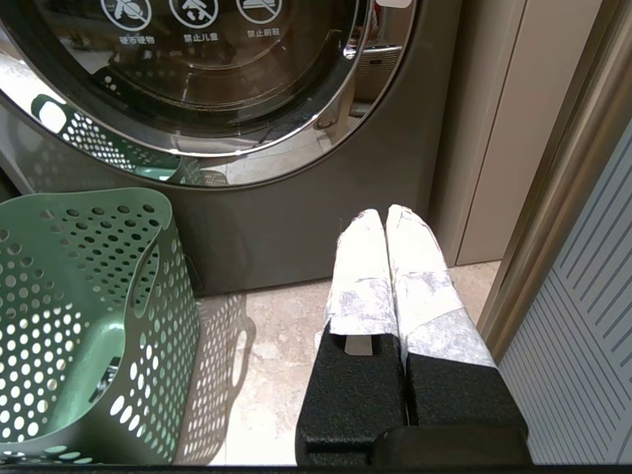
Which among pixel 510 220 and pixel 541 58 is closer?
pixel 541 58

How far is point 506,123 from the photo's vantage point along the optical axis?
25.01 inches

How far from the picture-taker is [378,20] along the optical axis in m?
0.523

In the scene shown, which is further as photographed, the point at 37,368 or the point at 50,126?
the point at 37,368

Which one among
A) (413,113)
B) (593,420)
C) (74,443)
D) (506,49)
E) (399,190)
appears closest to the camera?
(593,420)

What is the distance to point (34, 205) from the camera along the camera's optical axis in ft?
2.220

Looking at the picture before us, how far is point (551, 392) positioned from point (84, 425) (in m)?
0.474

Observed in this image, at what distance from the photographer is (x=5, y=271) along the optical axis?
67.6 cm

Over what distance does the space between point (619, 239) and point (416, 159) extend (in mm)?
440

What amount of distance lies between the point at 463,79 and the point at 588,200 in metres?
0.380

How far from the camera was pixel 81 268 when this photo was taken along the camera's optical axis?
77.7cm

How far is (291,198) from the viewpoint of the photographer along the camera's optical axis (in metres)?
0.718

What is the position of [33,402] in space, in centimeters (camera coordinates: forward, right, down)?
(70.4, -44.6, 26.3)

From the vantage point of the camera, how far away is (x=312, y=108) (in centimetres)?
59.6

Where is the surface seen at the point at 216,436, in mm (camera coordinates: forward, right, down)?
(711, -162, 328)

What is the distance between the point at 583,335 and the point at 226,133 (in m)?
0.501

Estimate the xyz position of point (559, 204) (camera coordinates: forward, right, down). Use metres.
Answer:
(0.328, 0.197, -0.027)

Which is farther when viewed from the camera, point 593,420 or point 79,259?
point 79,259

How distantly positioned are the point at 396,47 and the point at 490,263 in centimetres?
54.0

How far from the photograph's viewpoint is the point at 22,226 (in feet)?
2.245

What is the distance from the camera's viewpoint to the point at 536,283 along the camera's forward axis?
1.309ft

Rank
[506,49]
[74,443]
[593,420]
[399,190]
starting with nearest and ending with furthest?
[593,420], [74,443], [506,49], [399,190]

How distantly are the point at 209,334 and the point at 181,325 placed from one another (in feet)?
0.514
